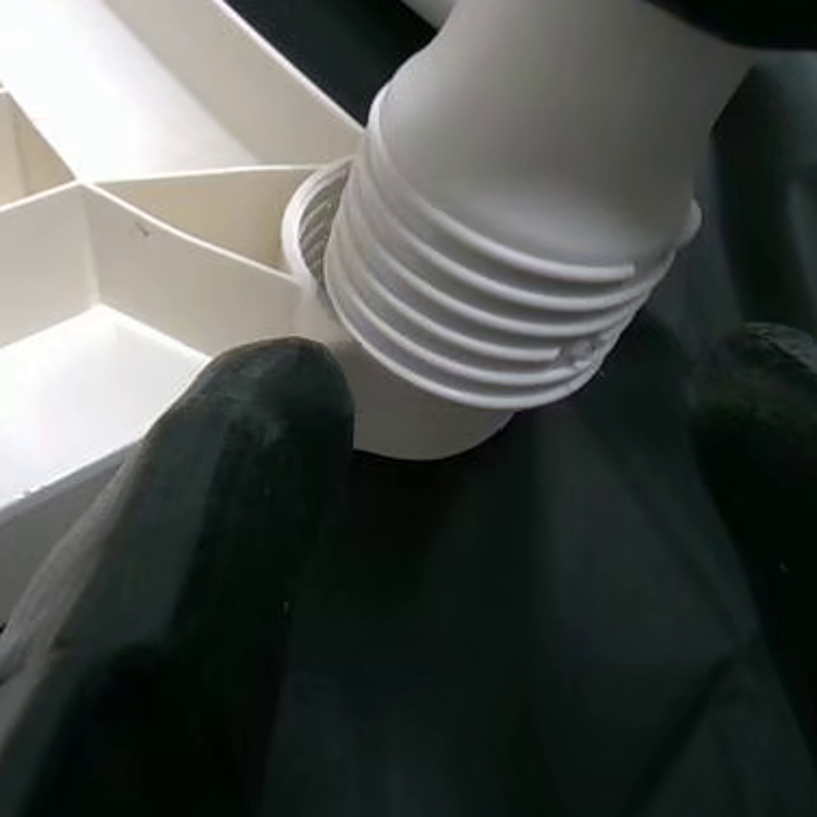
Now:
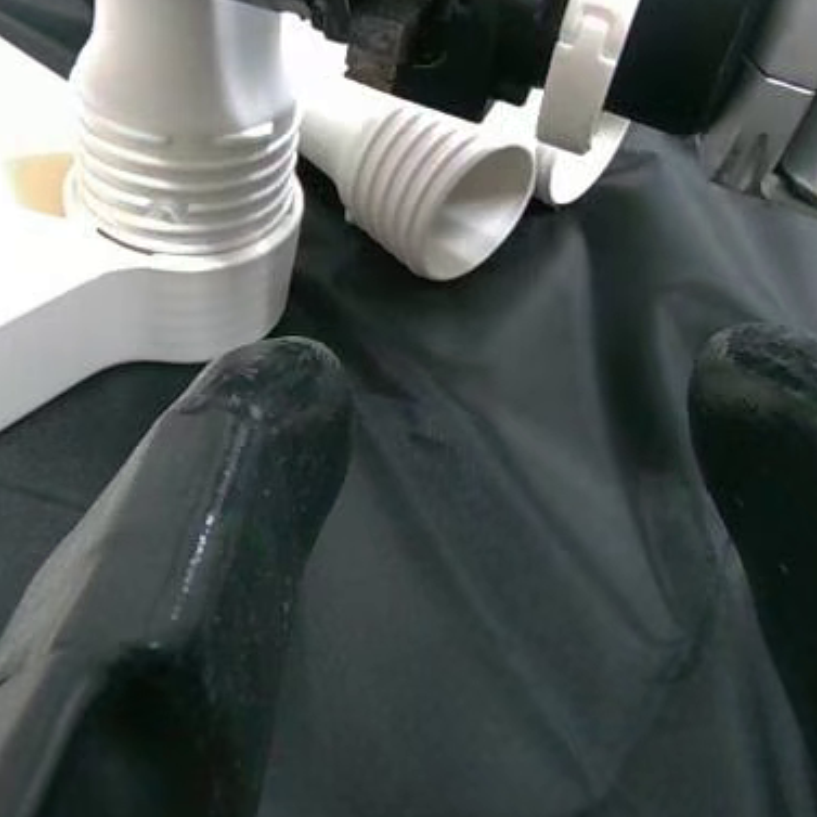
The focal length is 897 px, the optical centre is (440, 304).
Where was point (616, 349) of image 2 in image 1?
[750, 222]
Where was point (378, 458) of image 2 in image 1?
hidden
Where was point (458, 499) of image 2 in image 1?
hidden
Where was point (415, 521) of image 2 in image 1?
hidden
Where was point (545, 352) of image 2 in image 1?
hidden
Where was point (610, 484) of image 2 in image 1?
hidden
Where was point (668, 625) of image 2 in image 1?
hidden
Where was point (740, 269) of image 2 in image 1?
out of view
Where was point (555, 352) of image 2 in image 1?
hidden
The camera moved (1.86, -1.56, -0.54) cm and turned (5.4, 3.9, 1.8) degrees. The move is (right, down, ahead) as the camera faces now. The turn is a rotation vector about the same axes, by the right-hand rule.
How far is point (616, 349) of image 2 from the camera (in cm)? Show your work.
In image 1: (750, 222)
Lens distortion: small
Corrected for the turn = (750, 222) rotated by (-5.4, -3.9, -1.8) degrees = (681, 299)
Parallax in x = 681 - 616 = 65 px
Pixels from centre = 681 - 440 = 241 px
Depth = (focal length · move right - pixels from centre · move ahead) / parallax = (897 · 1.86 - 241 · (-0.54)) / 65 = (1668.42 - (-130.14)) / 65 = 1798.56 / 65 = 27.7 cm
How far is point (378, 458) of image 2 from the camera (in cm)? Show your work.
In image 1: hidden, so can't triangulate
Estimated depth ≈ 23.1 cm
